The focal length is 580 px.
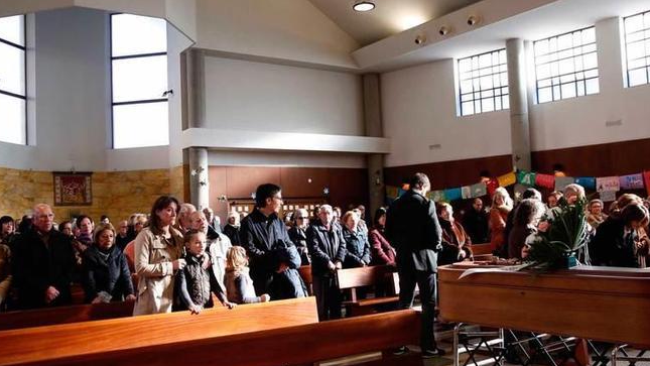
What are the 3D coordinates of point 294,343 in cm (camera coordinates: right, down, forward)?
(-17, 88, 317)

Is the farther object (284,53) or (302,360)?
(284,53)

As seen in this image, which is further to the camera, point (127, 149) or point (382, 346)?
point (127, 149)

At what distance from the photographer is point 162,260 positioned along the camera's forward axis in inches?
161

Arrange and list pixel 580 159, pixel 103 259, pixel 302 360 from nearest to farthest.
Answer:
pixel 302 360, pixel 103 259, pixel 580 159

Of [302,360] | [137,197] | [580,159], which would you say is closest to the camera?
[302,360]

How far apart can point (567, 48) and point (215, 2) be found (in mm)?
7443

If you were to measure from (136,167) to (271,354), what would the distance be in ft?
40.1

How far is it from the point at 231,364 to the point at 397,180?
12354 millimetres

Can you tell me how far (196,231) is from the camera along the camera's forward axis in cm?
422

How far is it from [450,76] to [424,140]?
5.40 ft

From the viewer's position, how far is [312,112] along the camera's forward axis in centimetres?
1461

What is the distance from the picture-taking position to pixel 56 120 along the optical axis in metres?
14.0

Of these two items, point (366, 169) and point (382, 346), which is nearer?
point (382, 346)

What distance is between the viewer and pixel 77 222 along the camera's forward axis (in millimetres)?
6171

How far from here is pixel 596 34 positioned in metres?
11.5

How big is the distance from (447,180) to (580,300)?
35.9 ft

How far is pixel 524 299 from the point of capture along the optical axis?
135 inches

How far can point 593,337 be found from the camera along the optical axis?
3081mm

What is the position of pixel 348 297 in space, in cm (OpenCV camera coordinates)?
(30, 151, 765)

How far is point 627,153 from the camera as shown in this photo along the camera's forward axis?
11.2 meters

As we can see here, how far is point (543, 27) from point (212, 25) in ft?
22.4

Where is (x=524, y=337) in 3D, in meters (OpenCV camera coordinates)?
(1.82, 1.41, 5.42)
